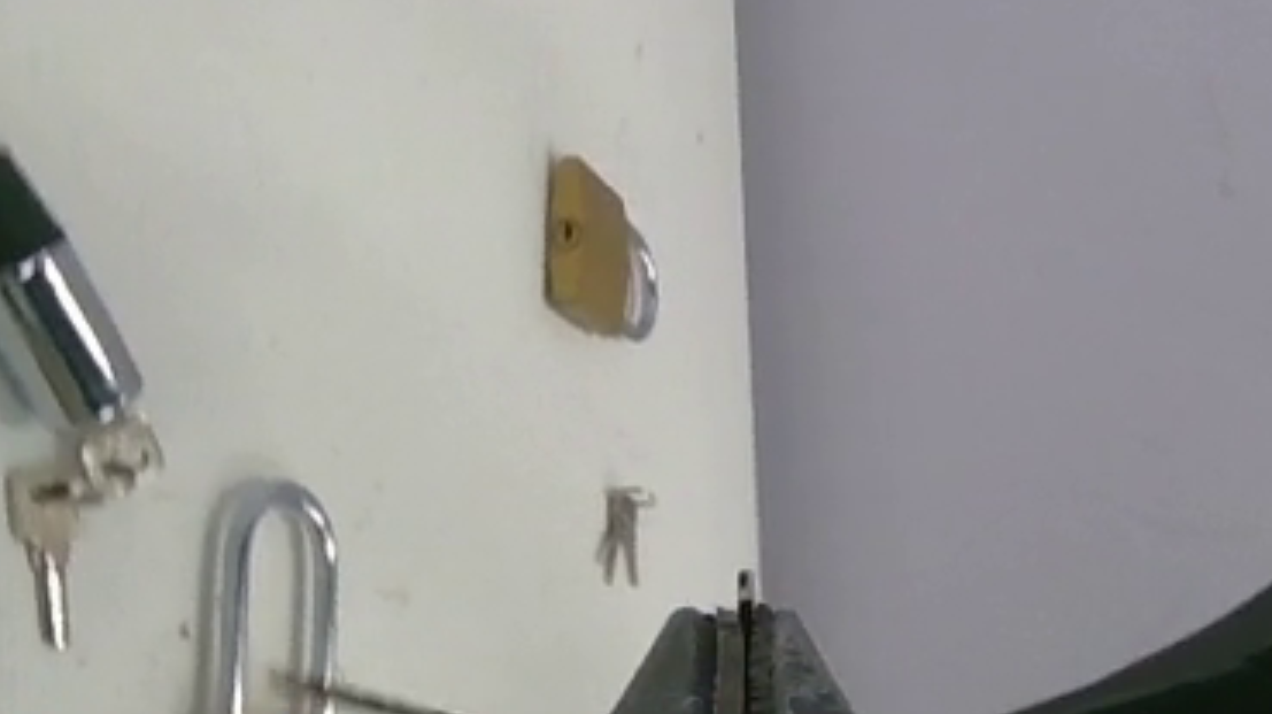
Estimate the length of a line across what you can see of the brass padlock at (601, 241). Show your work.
True span ≈ 6.7 cm
Opposite edges: (601, 181), (601, 332)
Span in pixels = 332 - 181 = 151 px
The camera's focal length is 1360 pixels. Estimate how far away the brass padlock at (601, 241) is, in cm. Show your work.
Distance = focal length · true span / span in pixels = 1360 · 6.7 / 151 = 60.3 cm
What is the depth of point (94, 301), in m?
0.302
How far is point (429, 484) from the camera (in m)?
0.474
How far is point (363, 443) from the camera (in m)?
0.438
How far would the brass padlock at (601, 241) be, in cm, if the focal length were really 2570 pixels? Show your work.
Distance = focal length · true span / span in pixels = 2570 · 6.7 / 151 = 114.0 cm
